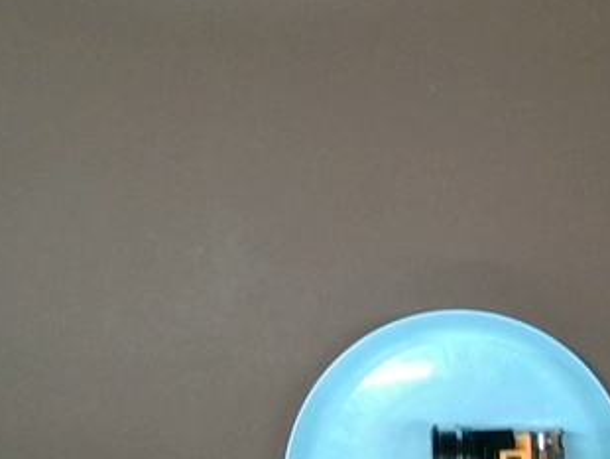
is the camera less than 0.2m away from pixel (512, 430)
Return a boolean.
false
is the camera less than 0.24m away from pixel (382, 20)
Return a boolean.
false
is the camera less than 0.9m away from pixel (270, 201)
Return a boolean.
true
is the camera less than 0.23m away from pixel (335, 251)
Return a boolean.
false
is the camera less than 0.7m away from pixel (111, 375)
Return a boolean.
true
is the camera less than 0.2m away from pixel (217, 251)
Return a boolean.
false
